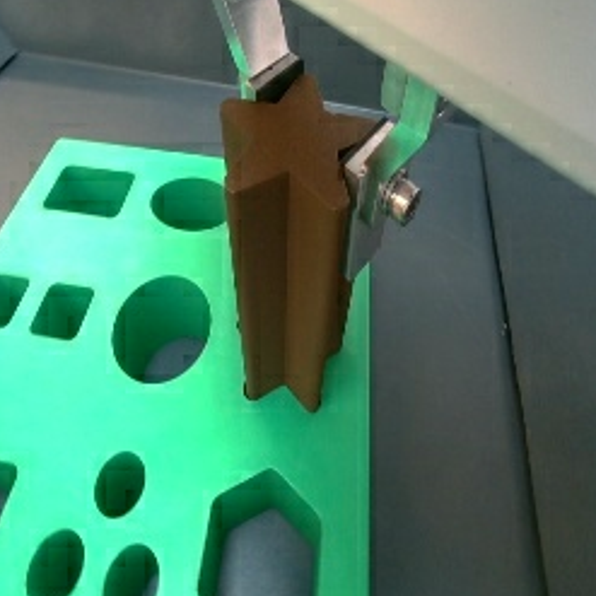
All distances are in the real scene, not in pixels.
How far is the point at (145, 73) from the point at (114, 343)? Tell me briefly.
The distance is about 291mm.
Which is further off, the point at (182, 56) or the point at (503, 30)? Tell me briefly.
The point at (182, 56), it's more distant.
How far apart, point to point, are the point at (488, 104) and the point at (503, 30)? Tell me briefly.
Somewhere around 9mm.
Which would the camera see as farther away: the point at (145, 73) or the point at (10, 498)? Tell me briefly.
That would be the point at (145, 73).
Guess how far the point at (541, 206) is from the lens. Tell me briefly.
Close to 278mm.
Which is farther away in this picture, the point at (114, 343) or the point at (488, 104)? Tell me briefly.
The point at (114, 343) is the farther one.
